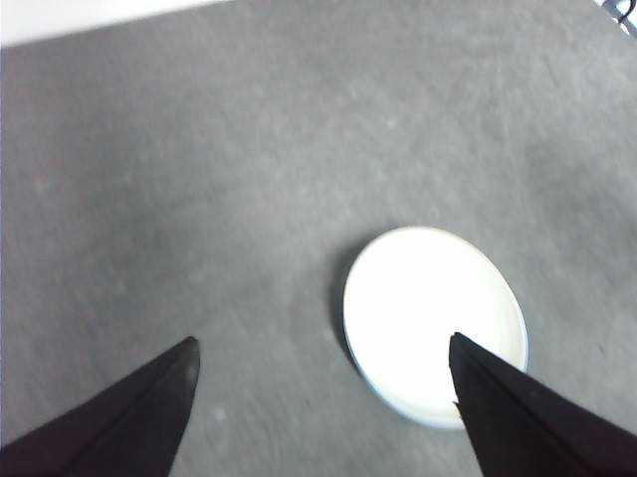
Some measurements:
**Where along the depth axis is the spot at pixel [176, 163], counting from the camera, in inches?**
Estimated at 20.1 inches.

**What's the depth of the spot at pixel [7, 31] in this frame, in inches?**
I'd estimate 19.9 inches.

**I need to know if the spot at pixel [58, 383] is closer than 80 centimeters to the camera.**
Yes.

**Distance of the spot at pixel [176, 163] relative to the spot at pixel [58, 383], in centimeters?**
About 24.9 centimeters.

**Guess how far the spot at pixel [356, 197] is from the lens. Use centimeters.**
Around 54.3 centimeters.

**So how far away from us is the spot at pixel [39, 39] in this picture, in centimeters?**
Close to 53.9 centimeters.

